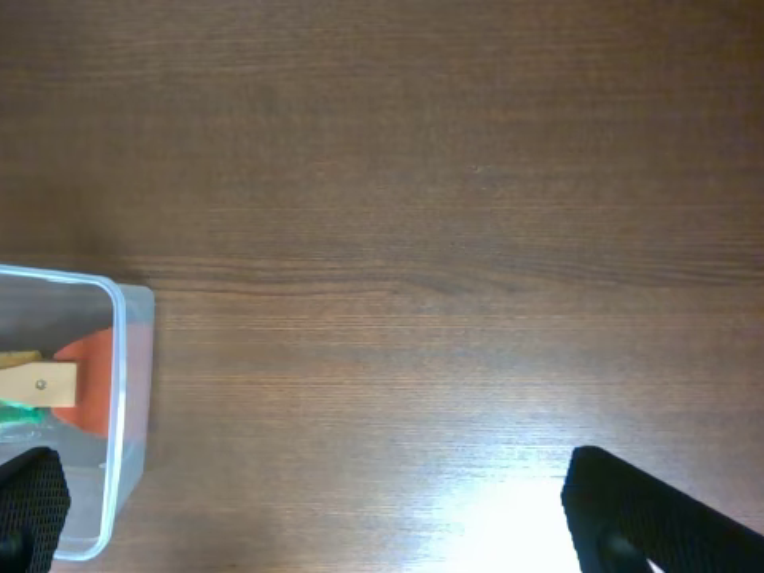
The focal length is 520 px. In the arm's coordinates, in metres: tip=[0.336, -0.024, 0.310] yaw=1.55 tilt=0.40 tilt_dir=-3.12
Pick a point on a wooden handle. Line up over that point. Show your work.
Wooden handle: pixel (37, 382)
Going straight down, the gripper lands at: (315, 317)
Offset right in the image ≈ -0.210 m
Offset up in the image ≈ -0.049 m
Image right, in the arm's axes = (cos(yaw), sin(yaw)) = (cos(1.55), sin(1.55)) = (0.021, 1.000)
Image up, in the arm's axes = (-sin(yaw), cos(yaw)) = (-1.000, 0.021)
Move = offset right · image right + offset up · image up = -0.210 · (0.021, 1.000) + (-0.049) · (-1.000, 0.021) = (0.045, -0.211) m
Goal = tip + move = (0.336, -0.024) + (0.045, -0.211) = (0.381, -0.235) m
Distance to move = √(0.045² + (-0.211)²) = 0.216 m
Lined up before moving (within 0.02 m)? 0.216 ≥ 0.02, so no
